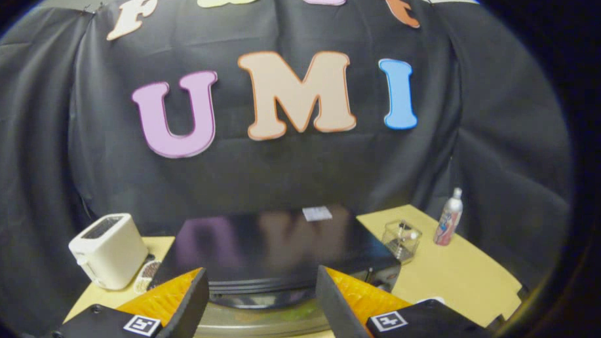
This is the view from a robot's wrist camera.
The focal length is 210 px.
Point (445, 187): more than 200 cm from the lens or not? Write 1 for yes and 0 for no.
0

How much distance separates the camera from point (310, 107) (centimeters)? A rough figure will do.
64 cm, roughly.

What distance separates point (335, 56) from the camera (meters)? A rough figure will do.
0.62 m.

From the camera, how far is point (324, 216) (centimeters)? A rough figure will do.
Looks like 38 cm.

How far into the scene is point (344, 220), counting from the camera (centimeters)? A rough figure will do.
Point (344, 220) sits about 36 cm away.

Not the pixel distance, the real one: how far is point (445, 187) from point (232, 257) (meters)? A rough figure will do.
Estimated: 1.07 m.

